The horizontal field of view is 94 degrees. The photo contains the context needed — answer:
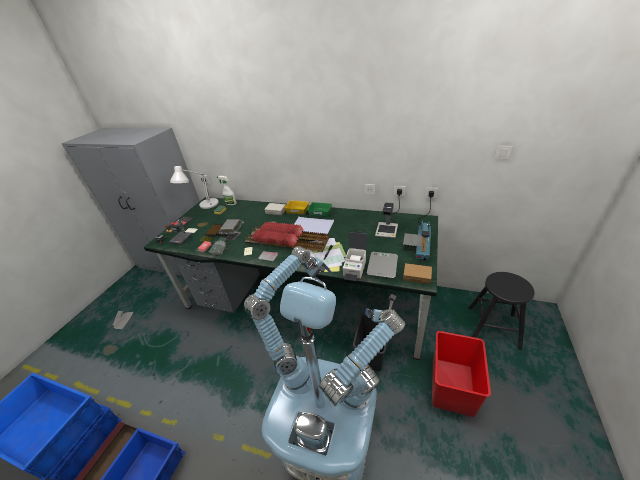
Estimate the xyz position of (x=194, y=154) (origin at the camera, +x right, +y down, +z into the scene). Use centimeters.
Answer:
(-111.5, -76.0, 265.3)

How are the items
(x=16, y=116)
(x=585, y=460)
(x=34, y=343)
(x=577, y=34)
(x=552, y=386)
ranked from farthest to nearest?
(x=34, y=343)
(x=16, y=116)
(x=552, y=386)
(x=585, y=460)
(x=577, y=34)

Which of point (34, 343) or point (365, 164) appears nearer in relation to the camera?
point (365, 164)

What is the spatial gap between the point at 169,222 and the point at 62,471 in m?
1.760

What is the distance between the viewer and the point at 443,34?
1.631m

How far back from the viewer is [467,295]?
101.18 inches

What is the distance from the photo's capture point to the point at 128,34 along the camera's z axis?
2182 millimetres

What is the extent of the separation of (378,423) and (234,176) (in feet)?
7.198

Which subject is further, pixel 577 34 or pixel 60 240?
pixel 60 240

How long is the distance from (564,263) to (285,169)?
7.314ft

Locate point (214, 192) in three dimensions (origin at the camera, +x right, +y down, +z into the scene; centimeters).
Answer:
(-100.7, -45.4, 285.1)

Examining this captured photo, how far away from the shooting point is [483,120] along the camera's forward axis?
1.815m

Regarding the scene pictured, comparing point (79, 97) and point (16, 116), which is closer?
point (16, 116)

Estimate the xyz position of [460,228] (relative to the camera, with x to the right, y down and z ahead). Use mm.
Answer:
(1076, -88, 2286)

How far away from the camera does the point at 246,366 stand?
7.320ft

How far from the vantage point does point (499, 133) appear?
1.829 m

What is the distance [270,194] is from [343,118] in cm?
95.1

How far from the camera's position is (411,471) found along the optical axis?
5.357 feet

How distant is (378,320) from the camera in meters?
1.246

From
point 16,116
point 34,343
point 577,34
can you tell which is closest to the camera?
point 577,34

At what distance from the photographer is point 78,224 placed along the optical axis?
275.3cm

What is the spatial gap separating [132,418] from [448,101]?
2.889m

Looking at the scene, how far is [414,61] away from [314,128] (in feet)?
2.513
